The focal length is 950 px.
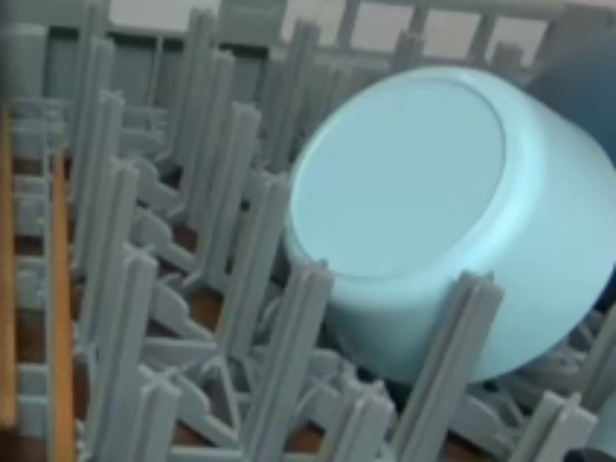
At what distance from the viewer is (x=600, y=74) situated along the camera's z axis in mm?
452

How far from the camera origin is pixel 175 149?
493 millimetres

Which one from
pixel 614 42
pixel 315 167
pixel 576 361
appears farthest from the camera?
pixel 614 42

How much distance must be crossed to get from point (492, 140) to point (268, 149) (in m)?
0.188

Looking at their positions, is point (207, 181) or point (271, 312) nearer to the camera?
point (271, 312)

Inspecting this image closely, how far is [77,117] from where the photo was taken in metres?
0.462

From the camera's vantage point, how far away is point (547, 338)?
33.7cm

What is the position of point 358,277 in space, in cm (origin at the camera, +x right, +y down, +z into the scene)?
(1.5, 1.5, 33.2)

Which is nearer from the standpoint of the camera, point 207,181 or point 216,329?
point 216,329

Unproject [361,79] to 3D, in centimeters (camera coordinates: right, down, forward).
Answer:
(2.7, -8.2, 52.9)

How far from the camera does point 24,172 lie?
1.457ft

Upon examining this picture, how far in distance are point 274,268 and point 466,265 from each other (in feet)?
0.267

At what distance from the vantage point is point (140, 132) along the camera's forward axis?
1.623 feet

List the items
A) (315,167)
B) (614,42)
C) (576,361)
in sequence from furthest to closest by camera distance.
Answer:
(614,42) → (576,361) → (315,167)

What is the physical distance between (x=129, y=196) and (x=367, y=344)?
98mm

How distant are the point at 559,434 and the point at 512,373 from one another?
117 millimetres

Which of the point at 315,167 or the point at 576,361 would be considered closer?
the point at 315,167

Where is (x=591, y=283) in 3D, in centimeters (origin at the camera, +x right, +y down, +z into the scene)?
(8.8, 1.6, 33.9)

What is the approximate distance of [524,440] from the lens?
0.273 metres

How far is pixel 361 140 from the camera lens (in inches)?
14.08

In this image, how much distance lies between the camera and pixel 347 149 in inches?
14.13

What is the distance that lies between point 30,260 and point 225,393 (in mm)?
99

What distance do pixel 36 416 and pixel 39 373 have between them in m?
0.019
